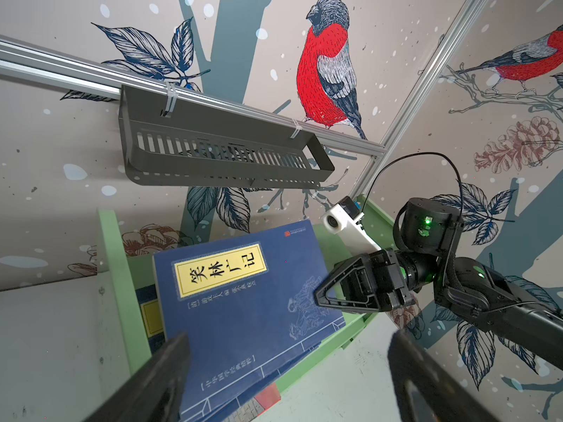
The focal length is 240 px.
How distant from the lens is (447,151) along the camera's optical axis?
0.71 m

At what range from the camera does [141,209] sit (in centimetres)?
54.3

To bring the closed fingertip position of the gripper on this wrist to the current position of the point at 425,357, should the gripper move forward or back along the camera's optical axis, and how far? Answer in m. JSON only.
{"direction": "back", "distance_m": 0.019}

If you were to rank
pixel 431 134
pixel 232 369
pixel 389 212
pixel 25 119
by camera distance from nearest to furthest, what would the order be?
1. pixel 232 369
2. pixel 25 119
3. pixel 431 134
4. pixel 389 212

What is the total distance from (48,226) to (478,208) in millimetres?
1014

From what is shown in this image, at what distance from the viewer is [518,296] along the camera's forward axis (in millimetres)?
298

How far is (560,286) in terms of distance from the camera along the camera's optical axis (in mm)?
542

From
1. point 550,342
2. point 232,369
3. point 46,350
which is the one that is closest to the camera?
point 232,369

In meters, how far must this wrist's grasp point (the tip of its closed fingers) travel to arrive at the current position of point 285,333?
0.17

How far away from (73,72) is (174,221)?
0.35 metres

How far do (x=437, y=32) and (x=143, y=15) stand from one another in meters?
0.76

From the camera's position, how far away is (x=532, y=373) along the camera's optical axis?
1.940 feet

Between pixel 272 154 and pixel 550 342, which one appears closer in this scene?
pixel 550 342

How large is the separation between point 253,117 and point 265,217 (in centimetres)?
37.2

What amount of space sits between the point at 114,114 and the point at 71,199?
0.18m

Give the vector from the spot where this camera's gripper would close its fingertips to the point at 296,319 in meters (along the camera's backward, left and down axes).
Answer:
(-0.165, -0.014, 0.061)

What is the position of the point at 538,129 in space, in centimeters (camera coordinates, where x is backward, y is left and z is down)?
(-55.3, -62.3, -18.5)

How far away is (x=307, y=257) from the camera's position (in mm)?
298

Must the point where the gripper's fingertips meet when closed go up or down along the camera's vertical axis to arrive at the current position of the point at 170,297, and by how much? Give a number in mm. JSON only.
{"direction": "down", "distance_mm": 23}

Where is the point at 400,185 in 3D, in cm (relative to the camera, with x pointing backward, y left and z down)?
(-83.2, -42.4, -8.7)

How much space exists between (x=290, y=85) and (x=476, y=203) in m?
0.60

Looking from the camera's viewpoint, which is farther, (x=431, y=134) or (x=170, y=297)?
(x=431, y=134)

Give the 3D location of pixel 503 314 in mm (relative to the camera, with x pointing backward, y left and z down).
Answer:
(-286, -273, 118)

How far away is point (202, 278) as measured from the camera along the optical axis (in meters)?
0.23

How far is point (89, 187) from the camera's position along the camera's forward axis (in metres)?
0.46

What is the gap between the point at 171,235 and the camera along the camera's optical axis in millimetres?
628

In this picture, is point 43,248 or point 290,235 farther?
point 43,248
